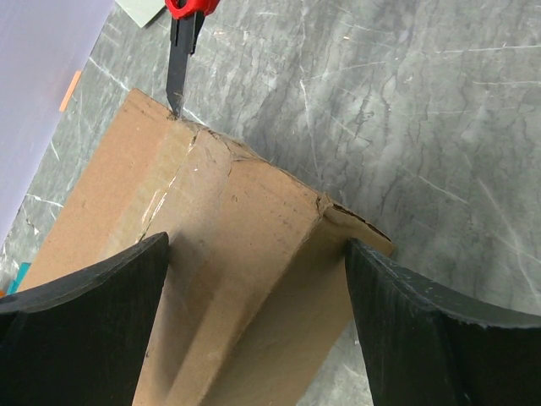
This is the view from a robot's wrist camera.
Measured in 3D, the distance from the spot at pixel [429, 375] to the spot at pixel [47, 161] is 59 cm.
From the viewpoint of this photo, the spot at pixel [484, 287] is 17 cm away.
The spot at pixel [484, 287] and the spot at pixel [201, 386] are 14 cm apart.
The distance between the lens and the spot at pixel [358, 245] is 13 cm.
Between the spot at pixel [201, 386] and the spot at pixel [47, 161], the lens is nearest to the spot at pixel [201, 386].
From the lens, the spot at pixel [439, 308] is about 7 cm away.
